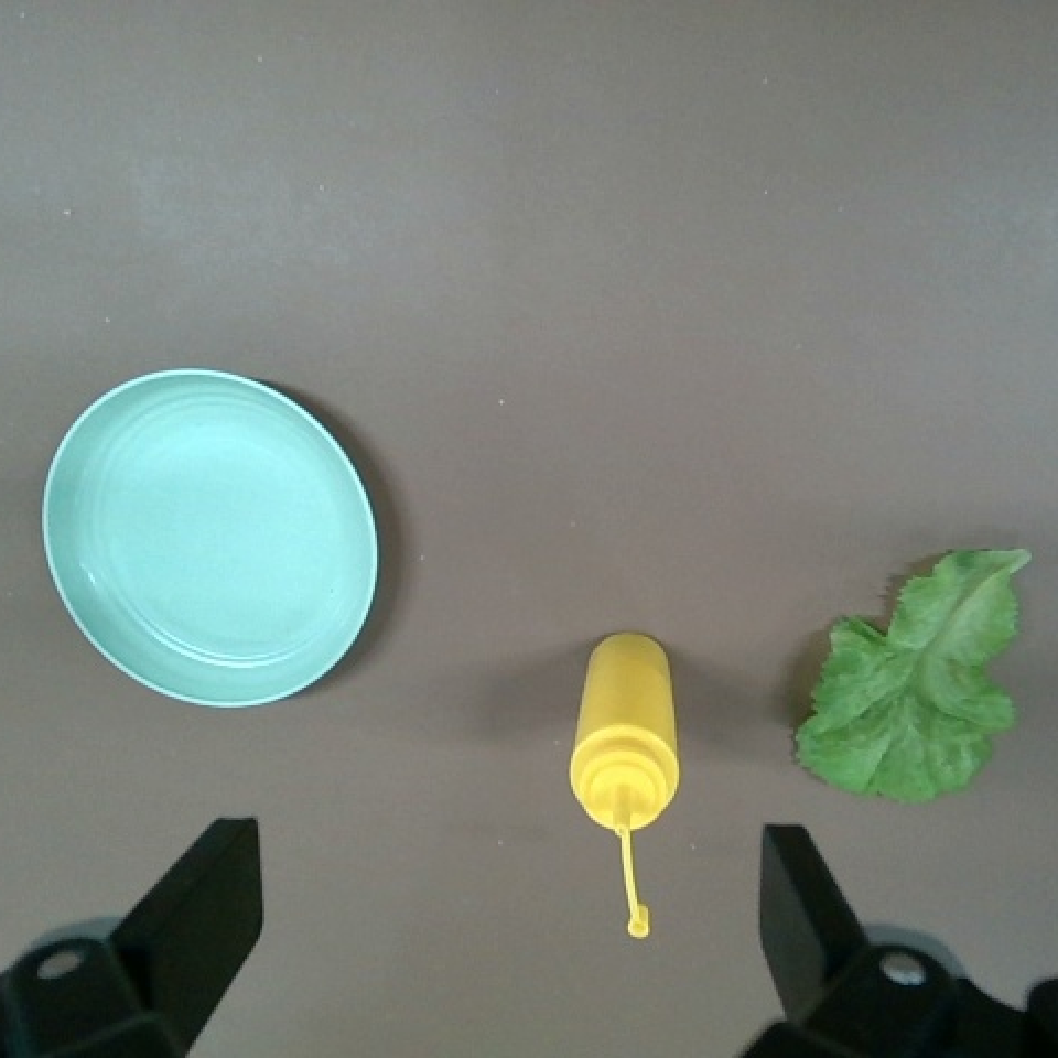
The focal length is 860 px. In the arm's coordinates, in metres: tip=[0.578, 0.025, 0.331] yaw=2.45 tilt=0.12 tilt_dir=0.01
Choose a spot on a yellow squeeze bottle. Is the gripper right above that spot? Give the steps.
Yellow squeeze bottle: pixel (624, 772)
Spot straight below the gripper: (600, 526)
Gap right in the image ~ 0.017 m
Gap up in the image ~ -0.056 m
Image right, in the arm's axes = (cos(yaw), sin(yaw)) = (cos(2.45), sin(2.45)) = (-0.770, 0.638)
Image up, in the arm's axes = (-sin(yaw), cos(yaw)) = (-0.638, -0.770)
Move = gap right * image right + gap up * image up = 0.017 * (-0.770, 0.638) + (-0.056) * (-0.638, -0.770) = (0.023, 0.054) m
Goal = tip + move = (0.578, 0.025) + (0.023, 0.054) = (0.601, 0.079) m
Distance to move = sqrt(0.023**2 + 0.054**2) = 0.059 m
Lined up (within 0.02 m)? 0.059 >= 0.02, so no
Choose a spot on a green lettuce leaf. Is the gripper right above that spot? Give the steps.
Green lettuce leaf: pixel (909, 710)
Spot straight below the gripper: (600, 526)
Gap right in the image ~ 0.176 m
Gap up in the image ~ -0.105 m
Image right, in the arm's axes = (cos(yaw), sin(yaw)) = (cos(2.45), sin(2.45)) = (-0.770, 0.638)
Image up, in the arm's axes = (-sin(yaw), cos(yaw)) = (-0.638, -0.770)
Move = gap right * image right + gap up * image up = 0.176 * (-0.770, 0.638) + (-0.105) * (-0.638, -0.770) = (-0.069, 0.193) m
Goal = tip + move = (0.578, 0.025) + (-0.069, 0.193) = (0.509, 0.218) m
Distance to move = sqrt((-0.069)**2 + 0.193**2) = 0.205 m
Lined up (within 0.02 m)? 0.205 >= 0.02, so no
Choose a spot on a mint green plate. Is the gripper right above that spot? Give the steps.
Mint green plate: pixel (208, 516)
Spot straight below the gripper: (600, 526)
Gap right in the image ~ -0.232 m
Gap up in the image ~ 0.007 m
Image right, in the arm's axes = (cos(yaw), sin(yaw)) = (cos(2.45), sin(2.45)) = (-0.770, 0.638)
Image up, in the arm's axes = (-sin(yaw), cos(yaw)) = (-0.638, -0.770)
Move = gap right * image right + gap up * image up = -0.232 * (-0.770, 0.638) + 0.007 * (-0.638, -0.770) = (0.174, -0.153) m
Goal = tip + move = (0.578, 0.025) + (0.174, -0.153) = (0.752, -0.128) m
Distance to move = sqrt(0.174**2 + (-0.153)**2) = 0.232 m
Lined up (within 0.02 m)? 0.232 >= 0.02, so no
